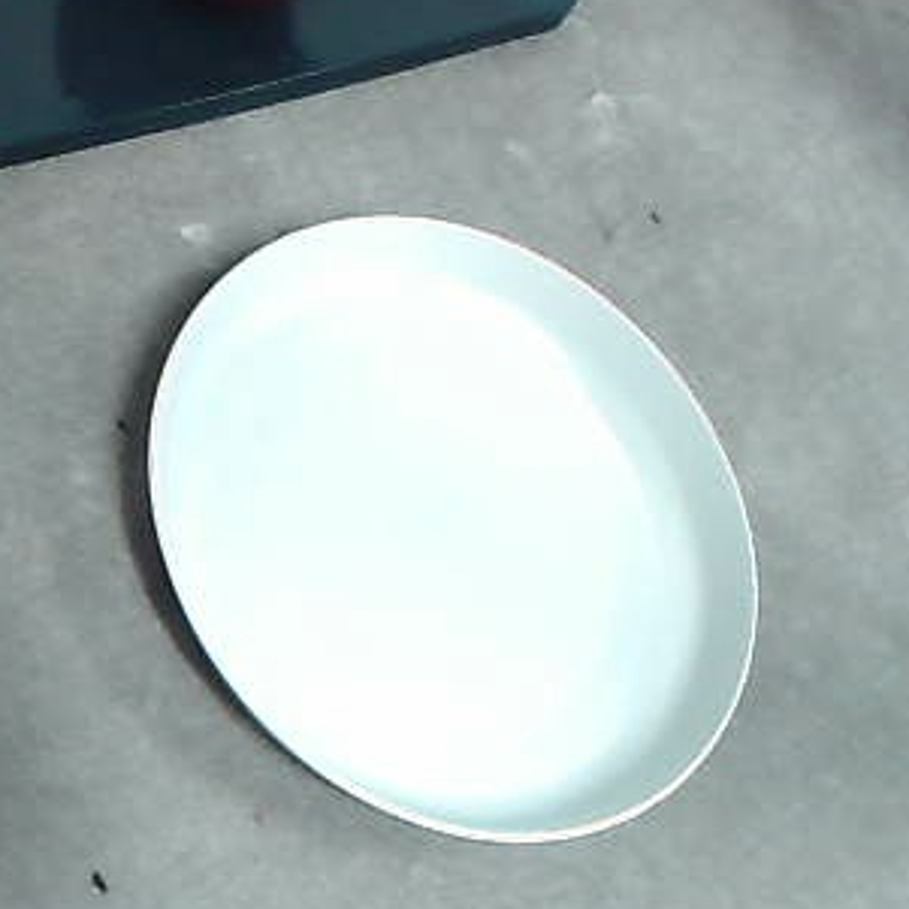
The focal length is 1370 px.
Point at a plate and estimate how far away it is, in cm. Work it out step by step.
Position in the image: (454, 523)
Opposite edges: (210, 287), (693, 770)
Span in pixels = √((693 − 210)² + (770 − 287)²) = 683 px
Physical span ≈ 18.8 cm
Depth = focal length × physical span / span in pixels = 1370 × 18.8 / 683 = 37.7 cm
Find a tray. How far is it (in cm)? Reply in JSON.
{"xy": [92, 55], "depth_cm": 40.1}
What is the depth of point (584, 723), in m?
0.387
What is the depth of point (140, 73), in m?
0.405
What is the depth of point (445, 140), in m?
0.449
